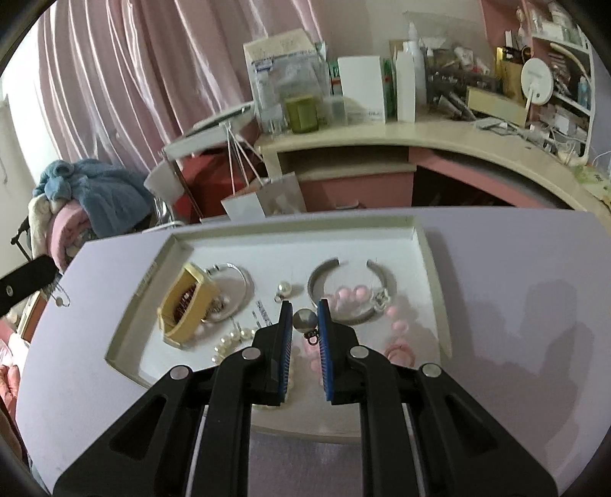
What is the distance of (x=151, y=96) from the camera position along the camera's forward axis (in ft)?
2.085

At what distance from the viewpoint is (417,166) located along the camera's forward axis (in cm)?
54.9

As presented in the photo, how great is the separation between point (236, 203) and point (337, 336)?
0.514 meters

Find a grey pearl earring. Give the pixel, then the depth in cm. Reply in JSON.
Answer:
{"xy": [304, 320], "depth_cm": 12.2}

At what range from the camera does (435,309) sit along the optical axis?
154mm

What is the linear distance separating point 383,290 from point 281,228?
0.127 meters

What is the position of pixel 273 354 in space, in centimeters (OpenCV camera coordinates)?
(-1.1, 3.8, 7.9)

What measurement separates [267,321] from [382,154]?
55.0 cm

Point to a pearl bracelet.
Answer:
(233,340)

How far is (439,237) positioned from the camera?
0.219 meters

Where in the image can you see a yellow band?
[187,302]

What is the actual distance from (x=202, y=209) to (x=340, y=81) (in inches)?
21.17

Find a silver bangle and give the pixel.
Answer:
[241,291]

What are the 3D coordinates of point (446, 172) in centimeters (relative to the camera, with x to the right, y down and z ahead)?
(33.9, -18.2, 47.0)

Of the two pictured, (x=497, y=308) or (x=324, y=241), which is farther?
(x=324, y=241)

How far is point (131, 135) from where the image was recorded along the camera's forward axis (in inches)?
30.76

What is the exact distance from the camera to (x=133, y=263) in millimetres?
303

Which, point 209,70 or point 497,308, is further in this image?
point 209,70

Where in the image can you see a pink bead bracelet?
(397, 325)

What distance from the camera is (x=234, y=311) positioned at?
207 mm

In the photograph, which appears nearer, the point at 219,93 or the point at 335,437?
the point at 335,437

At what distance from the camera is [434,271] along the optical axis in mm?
168

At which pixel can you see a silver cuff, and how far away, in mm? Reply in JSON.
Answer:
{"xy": [321, 279], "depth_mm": 213}
